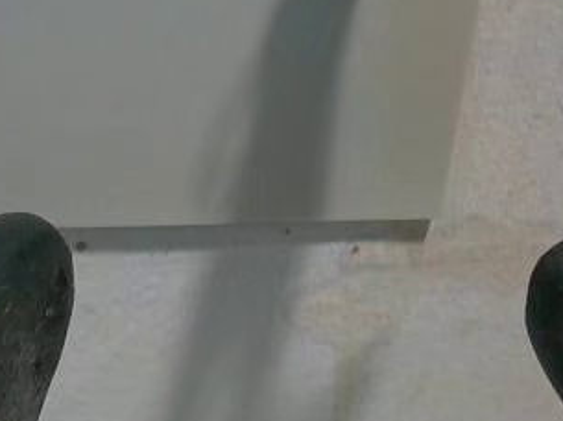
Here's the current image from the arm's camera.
Give me the direct distance from the point at x=285, y=58 to the point at x=100, y=366. In mm, please. No need to be exact. Tell me briefly.
The estimated distance from the point at x=100, y=366 to the point at x=285, y=58 is 147 mm.

Give me the direct distance from the point at x=532, y=322 to the point at x=174, y=396. In mm, please. No need to be exact. Tell me briefly.
The estimated distance from the point at x=174, y=396 to the point at x=532, y=322 is 250 mm.

Give me the direct distance from the point at x=141, y=47 to the point at x=255, y=15. In mm, please. No need to be exact. Tell me briefly.
The estimated distance from the point at x=255, y=15 to the point at x=141, y=47 is 44 mm.

What distance separates the point at x=6, y=226 from the camera, in mm? No need to be exact. Tell me briefly.
The range from the camera to the point at x=6, y=226 is 91 mm.

Depth reading at the point at x=174, y=396, in mm? No need to be exact. Tell me briefly.
From the viewpoint of this photo, the point at x=174, y=396 is 331 mm away.

